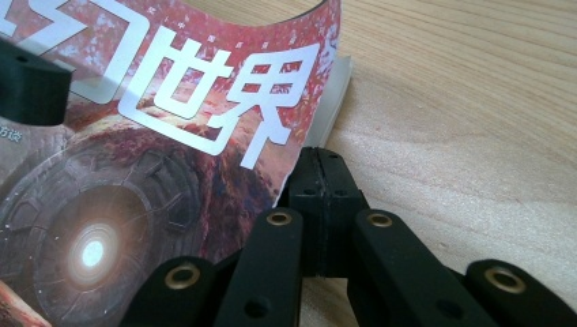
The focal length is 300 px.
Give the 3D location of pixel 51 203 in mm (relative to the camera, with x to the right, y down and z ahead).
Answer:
(-78, 13, 96)

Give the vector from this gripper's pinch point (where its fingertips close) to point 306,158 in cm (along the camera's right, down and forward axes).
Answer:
(-0.3, -1.0, -1.4)

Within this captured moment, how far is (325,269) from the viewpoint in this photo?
77mm

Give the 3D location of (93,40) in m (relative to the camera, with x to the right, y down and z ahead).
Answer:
(-0.077, -0.049, 0.116)

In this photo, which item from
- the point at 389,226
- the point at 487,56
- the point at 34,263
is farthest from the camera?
the point at 487,56

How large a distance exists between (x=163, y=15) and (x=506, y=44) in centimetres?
13.5

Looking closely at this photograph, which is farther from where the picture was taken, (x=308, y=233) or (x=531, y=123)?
(x=531, y=123)

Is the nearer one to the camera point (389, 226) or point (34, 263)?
point (389, 226)

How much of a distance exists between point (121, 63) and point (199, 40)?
0.097 ft

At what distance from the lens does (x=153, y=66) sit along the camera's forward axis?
10.7 cm

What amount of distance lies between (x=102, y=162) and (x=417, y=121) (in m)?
0.116

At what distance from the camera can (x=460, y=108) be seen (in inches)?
4.41

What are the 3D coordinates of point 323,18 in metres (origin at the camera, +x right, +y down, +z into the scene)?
(0.010, -0.039, 0.079)

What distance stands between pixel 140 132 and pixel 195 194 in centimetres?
3.3

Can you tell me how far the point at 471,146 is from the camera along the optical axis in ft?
0.348

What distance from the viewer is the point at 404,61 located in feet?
0.409

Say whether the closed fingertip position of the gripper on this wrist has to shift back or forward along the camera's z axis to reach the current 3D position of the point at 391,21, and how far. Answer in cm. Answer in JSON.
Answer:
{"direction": "forward", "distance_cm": 2.2}

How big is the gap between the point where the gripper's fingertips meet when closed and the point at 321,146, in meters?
0.016

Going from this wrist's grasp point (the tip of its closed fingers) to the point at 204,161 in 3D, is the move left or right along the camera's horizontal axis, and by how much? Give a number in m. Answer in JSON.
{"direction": "left", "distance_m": 0.036}

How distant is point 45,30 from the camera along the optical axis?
120 mm

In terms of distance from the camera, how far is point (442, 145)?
108 millimetres

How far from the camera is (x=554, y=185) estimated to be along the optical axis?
3.76 inches

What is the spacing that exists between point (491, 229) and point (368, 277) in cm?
5.8

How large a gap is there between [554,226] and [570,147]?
0.094 ft

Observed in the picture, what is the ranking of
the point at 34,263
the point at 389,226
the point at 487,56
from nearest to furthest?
the point at 389,226 → the point at 34,263 → the point at 487,56

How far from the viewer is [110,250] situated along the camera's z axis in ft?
0.292
